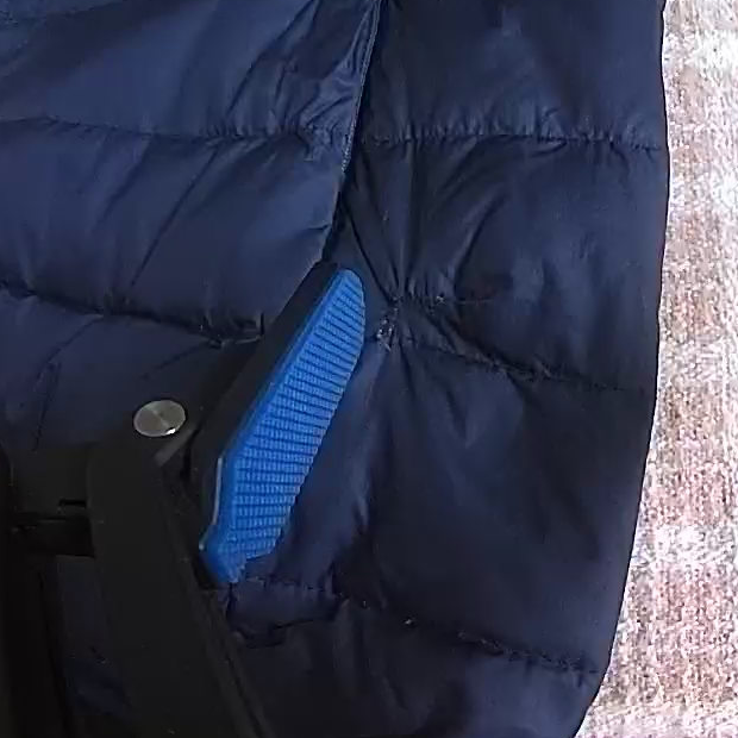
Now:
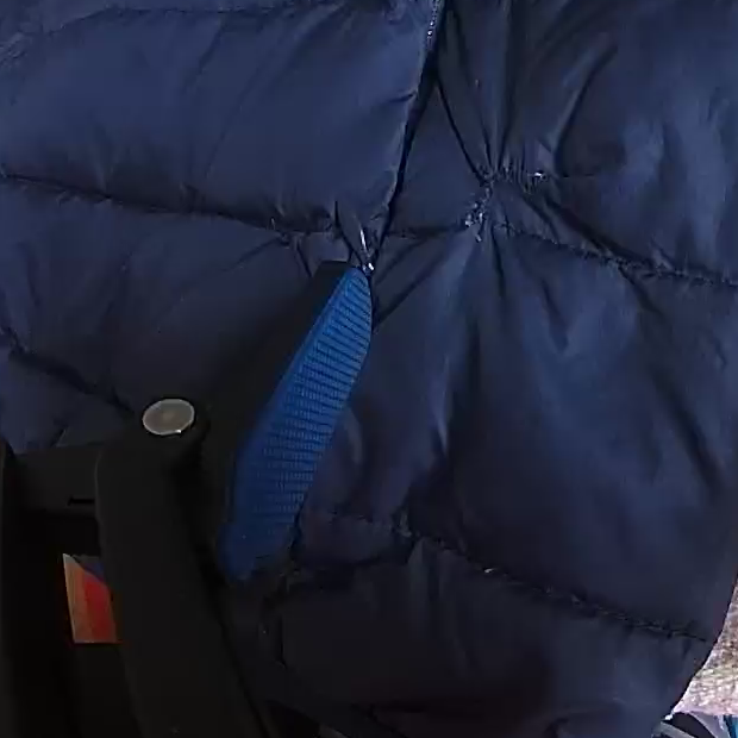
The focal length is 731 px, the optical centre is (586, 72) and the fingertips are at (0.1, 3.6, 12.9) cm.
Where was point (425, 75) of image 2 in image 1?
[338, 209]
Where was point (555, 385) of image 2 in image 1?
[459, 467]
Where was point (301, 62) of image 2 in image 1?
[226, 189]
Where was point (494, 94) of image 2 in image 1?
[400, 230]
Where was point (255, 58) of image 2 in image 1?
[182, 182]
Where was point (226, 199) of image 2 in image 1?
[155, 305]
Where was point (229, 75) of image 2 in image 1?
[157, 194]
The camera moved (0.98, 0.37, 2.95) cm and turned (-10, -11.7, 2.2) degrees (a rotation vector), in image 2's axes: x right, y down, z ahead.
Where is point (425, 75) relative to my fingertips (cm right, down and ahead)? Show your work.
In image 1: (338, 209)
Lens distortion: too large to triangulate
Estimated depth ≈ 14.6 cm
Right of the camera = (x - centre x) × depth / focal length = (425 - 586) × 14.6 / 731 = -3.2 cm
Down from the camera = (y - centre y) × depth / focal length = (75 - 72) × 14.6 / 731 = 0.1 cm
Offset = (right, down, depth) - fingertips = (-3.2, 0.1, 14.6) - (0.1, 3.6, 12.9) = (-3.3, -3.5, 1.7) cm
If I closed now, would that point be between the fingertips? no
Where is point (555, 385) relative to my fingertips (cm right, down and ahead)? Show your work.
In image 1: (459, 467)
Lens distortion: too large to triangulate
Estimated depth ≈ 10.9 cm
Right of the camera ≈ -0.5 cm
Down from the camera ≈ 5.0 cm
Offset = (right, down, depth) - fingertips = (-0.5, 5.0, 10.9) - (0.1, 3.6, 12.9) = (-0.6, 1.4, -2.0) cm
If I closed now, would that point be between the fingertips? yes
